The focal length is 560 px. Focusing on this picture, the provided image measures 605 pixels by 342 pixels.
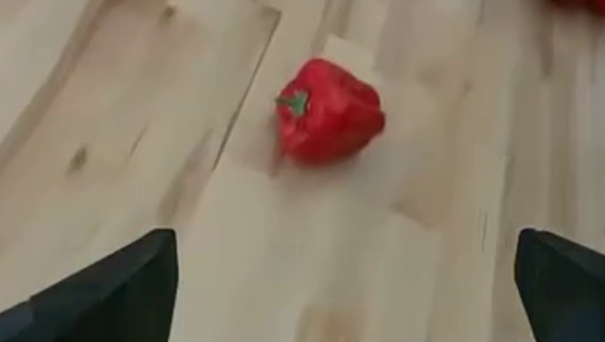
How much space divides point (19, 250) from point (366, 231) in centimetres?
22.7

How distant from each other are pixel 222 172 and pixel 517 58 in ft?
1.074

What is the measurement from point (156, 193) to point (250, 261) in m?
0.077

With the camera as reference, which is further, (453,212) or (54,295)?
(453,212)

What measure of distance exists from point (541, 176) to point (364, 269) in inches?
7.75

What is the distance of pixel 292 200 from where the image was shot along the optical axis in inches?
15.83

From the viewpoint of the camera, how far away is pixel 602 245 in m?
0.468

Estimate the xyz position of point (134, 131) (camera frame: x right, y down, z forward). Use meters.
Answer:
(-0.117, -0.028, 0.390)

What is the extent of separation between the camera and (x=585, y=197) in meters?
0.489

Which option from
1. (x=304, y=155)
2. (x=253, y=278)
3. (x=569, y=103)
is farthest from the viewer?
(x=569, y=103)

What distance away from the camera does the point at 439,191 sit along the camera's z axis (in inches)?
17.47

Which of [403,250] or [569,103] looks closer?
[403,250]

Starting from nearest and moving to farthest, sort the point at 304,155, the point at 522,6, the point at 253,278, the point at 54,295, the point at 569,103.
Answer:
the point at 54,295 → the point at 253,278 → the point at 304,155 → the point at 569,103 → the point at 522,6

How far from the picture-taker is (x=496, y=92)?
51.6 cm

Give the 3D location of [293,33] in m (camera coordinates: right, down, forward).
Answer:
(-0.007, -0.117, 0.476)

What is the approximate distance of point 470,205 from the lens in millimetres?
447

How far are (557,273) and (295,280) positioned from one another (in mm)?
293

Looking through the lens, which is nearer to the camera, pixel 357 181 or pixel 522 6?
pixel 357 181

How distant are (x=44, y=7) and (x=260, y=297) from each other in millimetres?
267

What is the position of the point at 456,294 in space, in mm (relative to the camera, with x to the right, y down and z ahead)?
(111, 88, 407)

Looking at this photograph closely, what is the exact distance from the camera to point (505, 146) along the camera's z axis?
488mm

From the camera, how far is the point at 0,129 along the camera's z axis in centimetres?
36.2

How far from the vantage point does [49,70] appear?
39.2 centimetres
